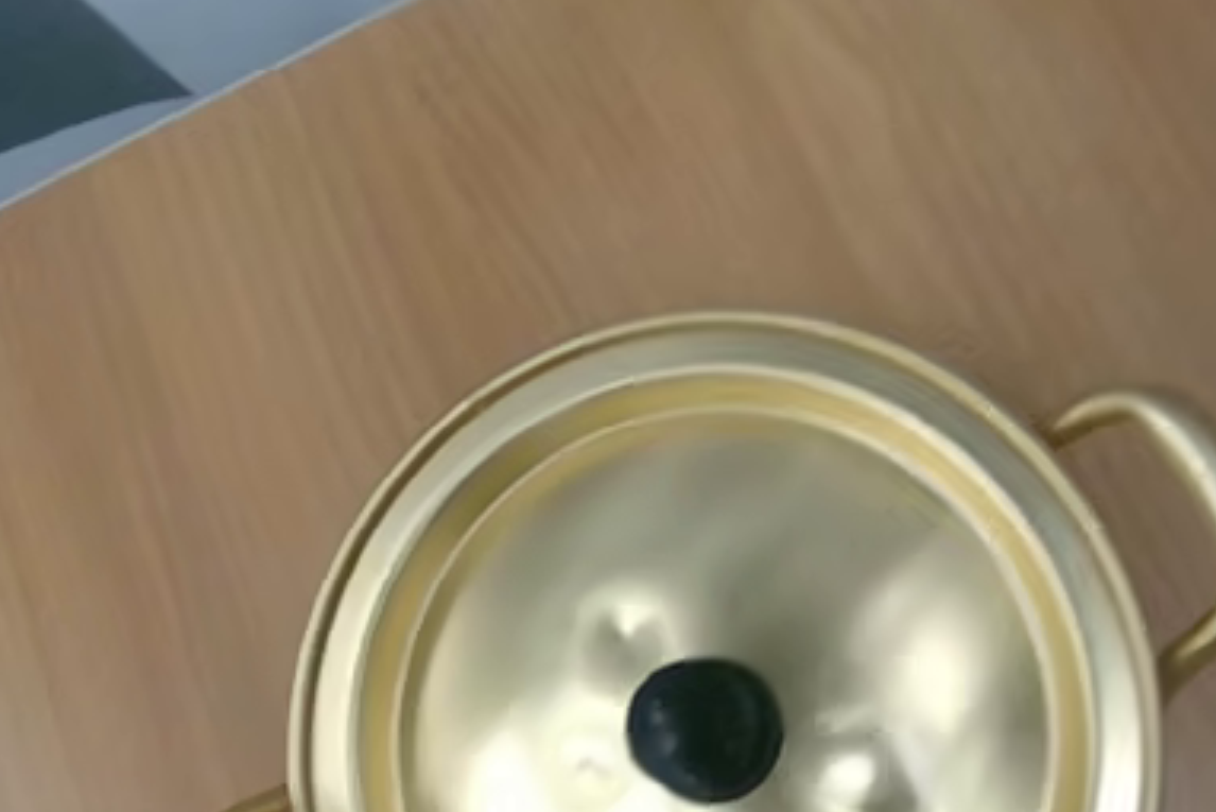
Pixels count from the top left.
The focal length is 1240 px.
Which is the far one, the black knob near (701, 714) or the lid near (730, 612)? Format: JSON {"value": "lid"}
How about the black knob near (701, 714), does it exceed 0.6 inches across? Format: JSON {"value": true}
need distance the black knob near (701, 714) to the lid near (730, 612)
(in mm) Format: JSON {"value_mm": 39}
